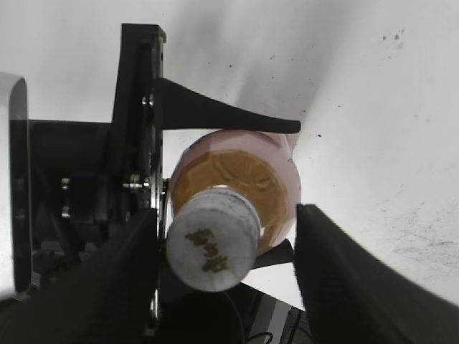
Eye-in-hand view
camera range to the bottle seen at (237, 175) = 5.6 in
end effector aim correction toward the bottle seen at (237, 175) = right 0.2 in and up 0.3 in
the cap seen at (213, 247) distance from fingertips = 0.5 in
